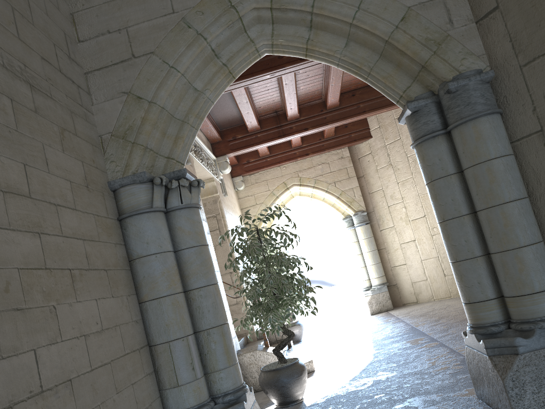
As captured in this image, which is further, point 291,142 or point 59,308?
point 291,142

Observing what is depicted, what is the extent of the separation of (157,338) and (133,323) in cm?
16

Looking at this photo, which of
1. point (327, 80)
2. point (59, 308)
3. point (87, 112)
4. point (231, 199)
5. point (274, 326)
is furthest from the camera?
point (231, 199)

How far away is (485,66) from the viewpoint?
2472mm

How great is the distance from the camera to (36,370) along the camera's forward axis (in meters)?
1.52

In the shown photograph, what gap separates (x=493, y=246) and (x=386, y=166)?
5797 millimetres

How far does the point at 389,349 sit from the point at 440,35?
10.8 ft

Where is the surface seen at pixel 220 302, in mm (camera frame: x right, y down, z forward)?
(-299, 435, 2693)

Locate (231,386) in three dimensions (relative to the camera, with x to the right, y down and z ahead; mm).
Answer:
(-226, 876, 2584)

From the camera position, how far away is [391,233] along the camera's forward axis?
8.15 m

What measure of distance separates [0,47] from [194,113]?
110 centimetres

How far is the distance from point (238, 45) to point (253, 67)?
188cm

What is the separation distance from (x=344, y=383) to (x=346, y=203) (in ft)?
15.3

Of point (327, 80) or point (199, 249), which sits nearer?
point (199, 249)

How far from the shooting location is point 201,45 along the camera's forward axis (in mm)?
2627

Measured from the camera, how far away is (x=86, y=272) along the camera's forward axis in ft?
6.68

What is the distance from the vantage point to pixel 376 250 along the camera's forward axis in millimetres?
8160

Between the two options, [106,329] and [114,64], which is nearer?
[106,329]

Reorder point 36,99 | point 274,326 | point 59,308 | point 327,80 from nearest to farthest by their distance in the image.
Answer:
1. point 59,308
2. point 36,99
3. point 274,326
4. point 327,80

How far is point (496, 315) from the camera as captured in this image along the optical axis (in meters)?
2.48

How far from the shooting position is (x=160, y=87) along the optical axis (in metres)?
2.61

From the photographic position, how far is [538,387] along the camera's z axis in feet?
7.46

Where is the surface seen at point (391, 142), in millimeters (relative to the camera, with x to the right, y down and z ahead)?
(2002, -1413, 7935)
